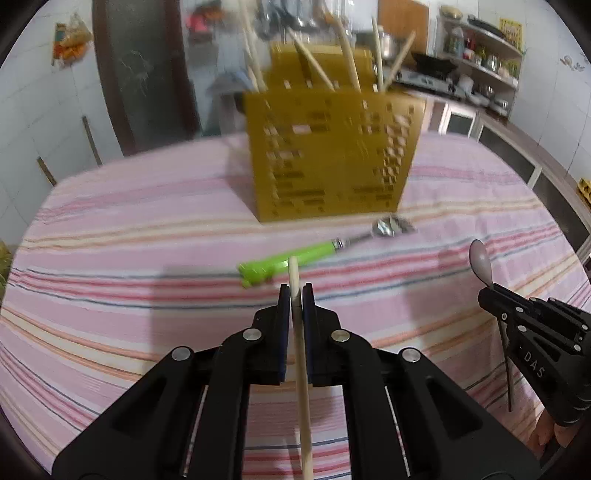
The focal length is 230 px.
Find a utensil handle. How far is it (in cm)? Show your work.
Location: (255, 272)
Edge pixels: (241, 276), (334, 246)
Apparent size = √((334 − 241)² + (276 − 246)²) = 98 px
True size ≈ 8.1 cm
Distance from the camera = focal length × true size ÷ apparent size = 230 × 8.1 ÷ 98 = 19.0 cm
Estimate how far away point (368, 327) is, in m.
0.151
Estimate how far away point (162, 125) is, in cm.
122.5
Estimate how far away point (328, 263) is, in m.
0.189
